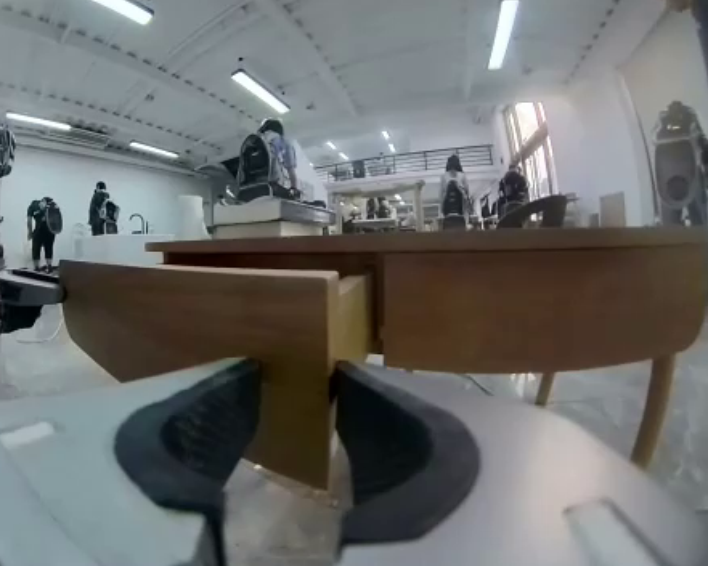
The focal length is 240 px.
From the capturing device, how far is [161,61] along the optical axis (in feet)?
5.381

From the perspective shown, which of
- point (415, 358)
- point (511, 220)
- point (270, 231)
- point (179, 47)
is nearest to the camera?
point (415, 358)

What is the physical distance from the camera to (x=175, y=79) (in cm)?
202.8

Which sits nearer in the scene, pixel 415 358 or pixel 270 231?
pixel 415 358

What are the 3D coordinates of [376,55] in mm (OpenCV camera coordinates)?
(459, -2930, 2402)

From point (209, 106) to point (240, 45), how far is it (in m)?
1.333

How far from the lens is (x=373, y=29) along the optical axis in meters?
1.933

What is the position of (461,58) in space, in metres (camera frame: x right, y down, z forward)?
(1.671, -2.943, 2.465)

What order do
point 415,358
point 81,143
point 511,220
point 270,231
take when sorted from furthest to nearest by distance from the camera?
point 81,143
point 511,220
point 270,231
point 415,358

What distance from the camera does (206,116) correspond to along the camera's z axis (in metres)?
3.173

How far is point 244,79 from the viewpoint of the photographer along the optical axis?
84.40 inches

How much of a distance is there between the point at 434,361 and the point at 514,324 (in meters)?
0.075

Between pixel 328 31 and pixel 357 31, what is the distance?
34.2 centimetres

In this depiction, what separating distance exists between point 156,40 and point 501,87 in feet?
16.265

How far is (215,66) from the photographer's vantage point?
2069 millimetres

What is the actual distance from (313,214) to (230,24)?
9.794 feet

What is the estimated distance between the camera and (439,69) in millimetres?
2744

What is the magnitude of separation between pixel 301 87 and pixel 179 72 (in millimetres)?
1854

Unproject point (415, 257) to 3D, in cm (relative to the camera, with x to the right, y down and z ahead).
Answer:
(4.9, -2.0, 19.7)

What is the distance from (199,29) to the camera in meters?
1.397

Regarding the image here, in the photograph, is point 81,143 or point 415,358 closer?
point 415,358

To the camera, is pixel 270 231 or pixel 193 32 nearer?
pixel 270 231

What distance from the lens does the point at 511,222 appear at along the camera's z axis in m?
1.303
